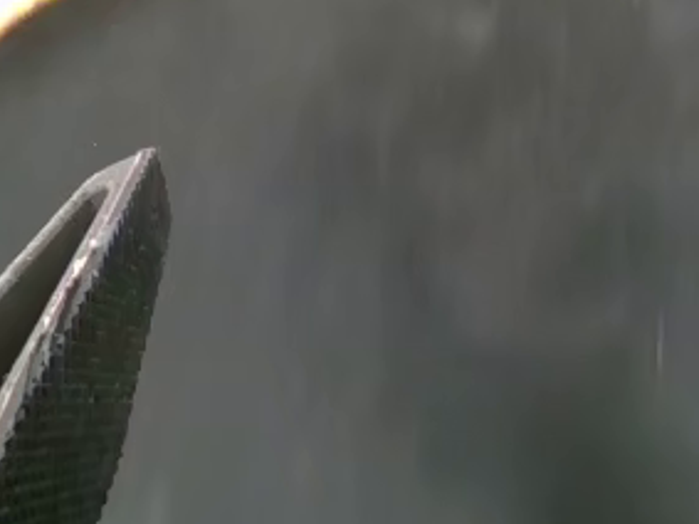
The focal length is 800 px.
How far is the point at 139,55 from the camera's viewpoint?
317 millimetres

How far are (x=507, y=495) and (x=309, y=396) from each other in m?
0.071

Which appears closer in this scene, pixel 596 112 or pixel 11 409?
pixel 11 409

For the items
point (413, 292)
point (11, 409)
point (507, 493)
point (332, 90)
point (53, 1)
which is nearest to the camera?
point (11, 409)

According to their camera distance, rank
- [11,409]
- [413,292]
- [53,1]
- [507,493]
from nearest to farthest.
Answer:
[11,409] < [507,493] < [413,292] < [53,1]

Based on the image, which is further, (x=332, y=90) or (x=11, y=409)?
(x=332, y=90)

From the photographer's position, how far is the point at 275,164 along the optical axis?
298 millimetres

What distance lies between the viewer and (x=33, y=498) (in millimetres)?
83

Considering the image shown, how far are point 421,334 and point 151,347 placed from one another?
96 millimetres

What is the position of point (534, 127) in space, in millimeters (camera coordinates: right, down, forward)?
(67, -49, 282)

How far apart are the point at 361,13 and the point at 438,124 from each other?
5.5 cm

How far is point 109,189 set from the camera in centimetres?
11.2

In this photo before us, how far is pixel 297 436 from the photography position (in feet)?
0.890

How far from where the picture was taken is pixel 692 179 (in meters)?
0.268

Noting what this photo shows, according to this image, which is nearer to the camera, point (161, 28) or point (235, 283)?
point (235, 283)

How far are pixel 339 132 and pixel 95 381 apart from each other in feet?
0.687

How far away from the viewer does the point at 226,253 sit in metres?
0.294

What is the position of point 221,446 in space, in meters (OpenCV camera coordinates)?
(-0.042, 0.061, 0.276)

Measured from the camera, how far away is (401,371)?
270 mm

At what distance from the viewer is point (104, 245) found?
0.101 m

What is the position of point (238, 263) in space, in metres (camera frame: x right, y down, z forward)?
(-0.040, 0.000, 0.292)

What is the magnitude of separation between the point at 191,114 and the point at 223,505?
142 mm
